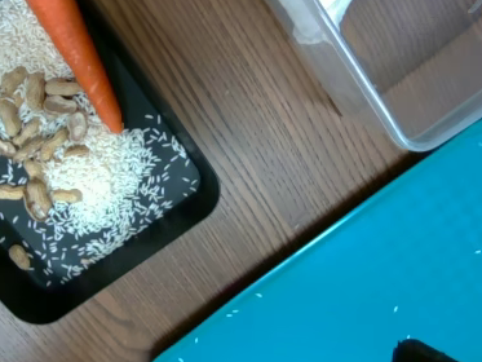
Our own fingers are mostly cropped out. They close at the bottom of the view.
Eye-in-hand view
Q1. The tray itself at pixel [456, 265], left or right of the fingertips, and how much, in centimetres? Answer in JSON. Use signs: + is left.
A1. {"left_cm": -24.6}

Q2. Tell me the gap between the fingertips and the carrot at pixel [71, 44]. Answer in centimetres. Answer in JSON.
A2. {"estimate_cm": 25.2}

